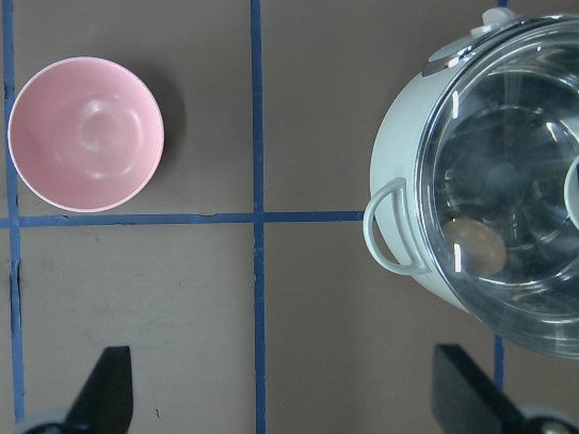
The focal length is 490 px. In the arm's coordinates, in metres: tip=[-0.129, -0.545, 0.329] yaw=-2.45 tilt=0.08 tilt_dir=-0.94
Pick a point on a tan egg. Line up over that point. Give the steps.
Tan egg: at (483, 257)
Spot straight below the gripper: (252, 231)
Gap right in the picture ≈ 0.195 m
Gap up in the picture ≈ -0.016 m
Picture right, in the arm's axes = (cos(yaw), sin(yaw)) = (cos(-2.45), sin(-2.45)) = (-0.770, -0.638)
Picture up, in the arm's axes = (-sin(yaw), cos(yaw)) = (0.638, -0.770)
Move = gap right × picture right + gap up × picture up = 0.195 × (-0.770, -0.638) + (-0.016) × (0.638, -0.770) = (-0.160, -0.112) m
New position = tip + move = (-0.129, -0.545) + (-0.160, -0.112) = (-0.289, -0.657) m
Length of the move = √((-0.160)² + (-0.112)²) = 0.195 m
Lined up to begin with (within 0.02 m)? 0.195 ≥ 0.02, so no
